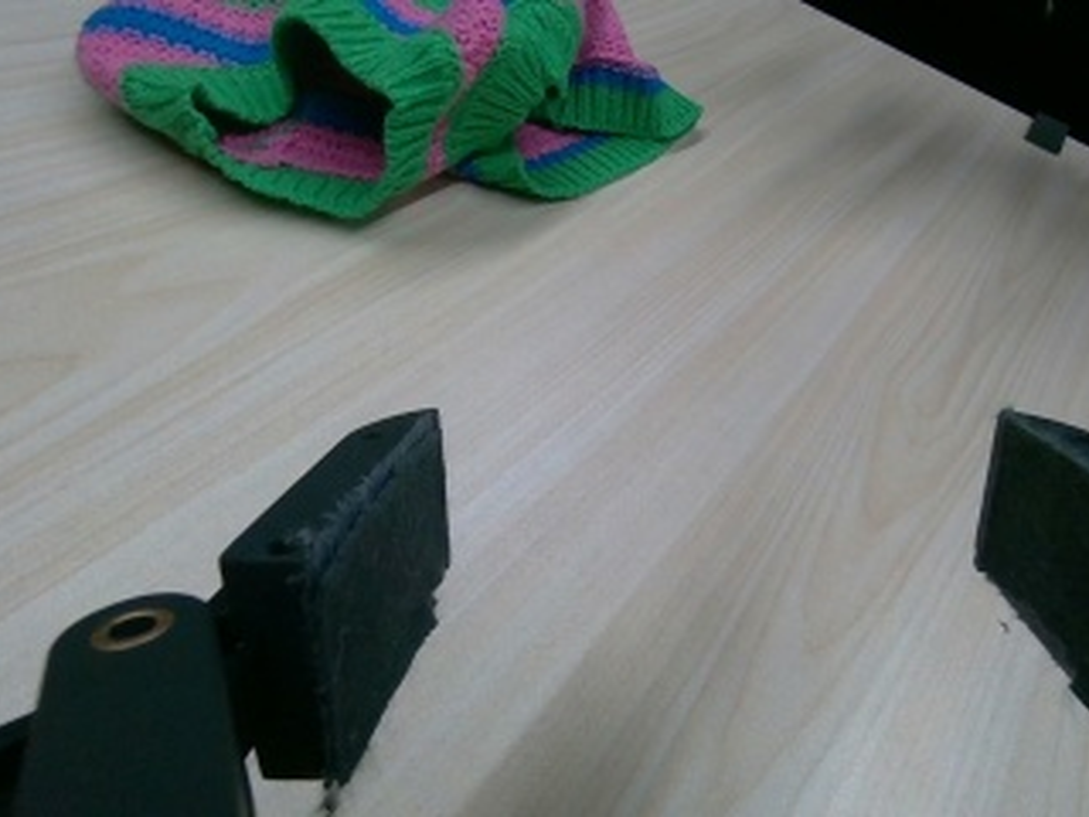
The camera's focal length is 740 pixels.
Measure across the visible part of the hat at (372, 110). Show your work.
True span: about 19.8 cm
Edge pixels: (120, 110), (699, 110)
Span in pixels = 699 - 120 = 579 px
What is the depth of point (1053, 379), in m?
0.26
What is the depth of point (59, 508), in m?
0.14
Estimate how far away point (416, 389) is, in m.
0.18
